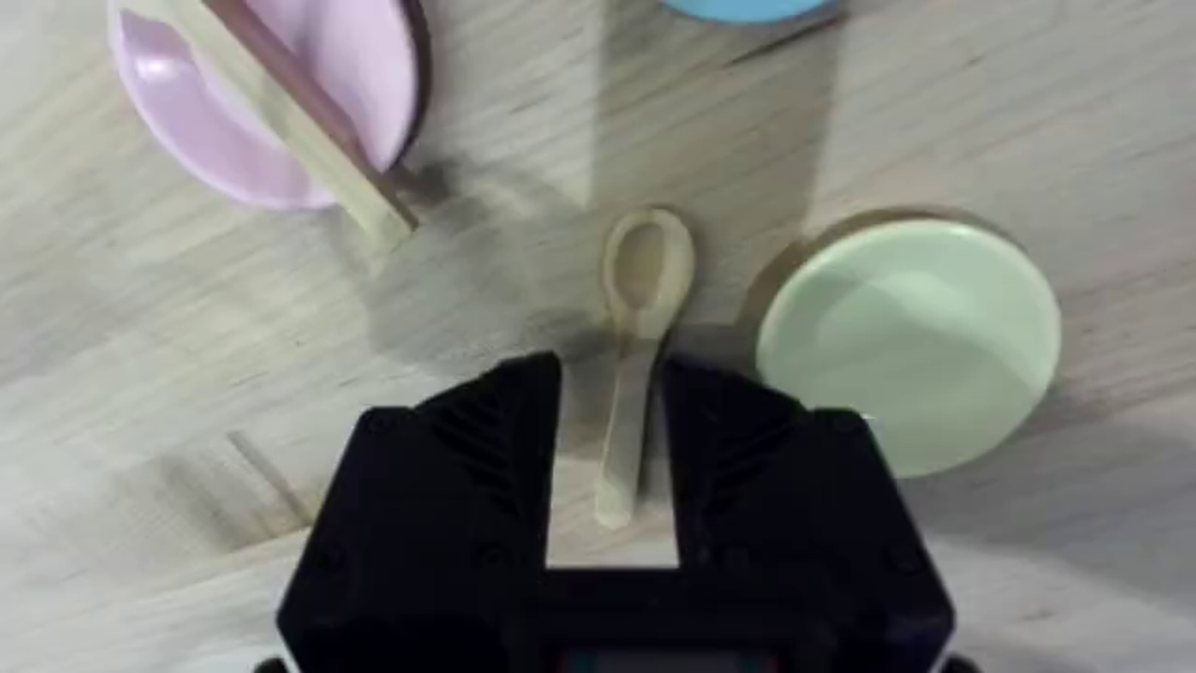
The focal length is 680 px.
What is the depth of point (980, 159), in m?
0.175
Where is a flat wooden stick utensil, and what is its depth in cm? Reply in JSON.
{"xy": [301, 116], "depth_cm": 17.2}
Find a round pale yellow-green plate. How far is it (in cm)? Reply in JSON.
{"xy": [911, 337], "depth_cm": 19.4}
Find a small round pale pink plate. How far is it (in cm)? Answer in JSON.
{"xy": [210, 128], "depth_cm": 18.4}
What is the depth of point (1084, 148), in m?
0.172
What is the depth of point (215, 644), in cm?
28.7
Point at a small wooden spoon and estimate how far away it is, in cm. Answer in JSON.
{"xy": [636, 356], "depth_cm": 20.7}
